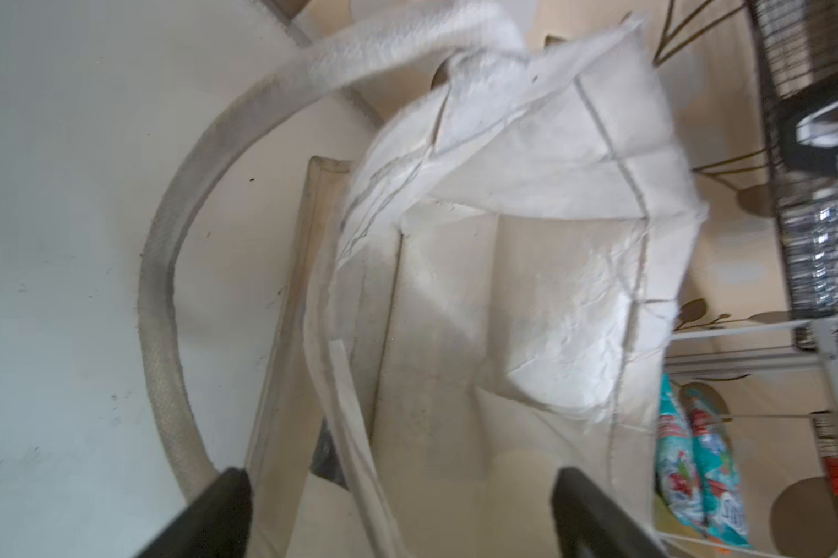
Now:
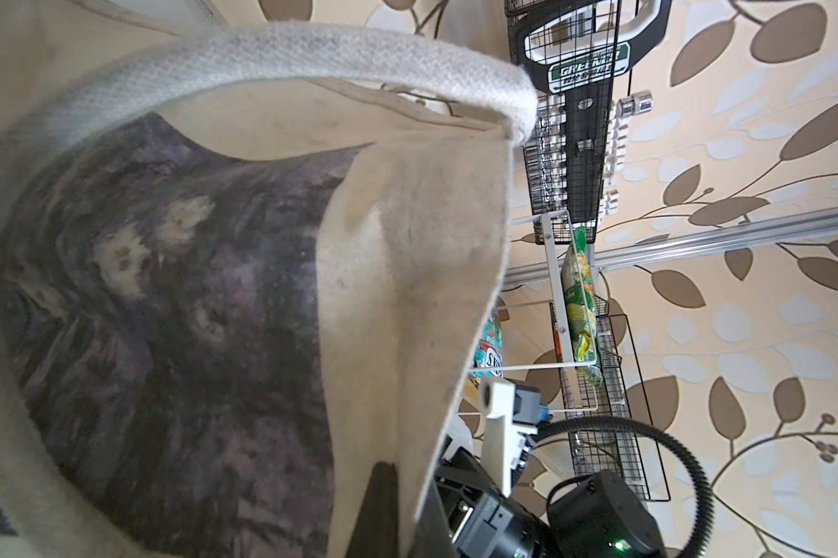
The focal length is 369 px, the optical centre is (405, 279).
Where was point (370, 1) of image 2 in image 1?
hidden
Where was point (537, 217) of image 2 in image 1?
[801, 323]
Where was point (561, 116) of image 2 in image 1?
out of view
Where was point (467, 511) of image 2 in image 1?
out of view
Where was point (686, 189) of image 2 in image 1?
out of view
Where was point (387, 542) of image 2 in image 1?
on the gripper
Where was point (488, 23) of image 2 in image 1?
[706, 93]
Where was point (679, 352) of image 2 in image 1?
out of view
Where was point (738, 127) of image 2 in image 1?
out of view
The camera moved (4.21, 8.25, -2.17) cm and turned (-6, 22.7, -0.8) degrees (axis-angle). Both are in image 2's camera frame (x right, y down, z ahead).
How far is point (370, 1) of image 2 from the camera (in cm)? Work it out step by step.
Same point in image 1: hidden, so can't triangulate
Depth ~ 46.5 cm
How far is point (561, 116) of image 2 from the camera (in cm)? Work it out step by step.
Same point in image 1: out of view, so can't triangulate
Depth ~ 40.9 cm
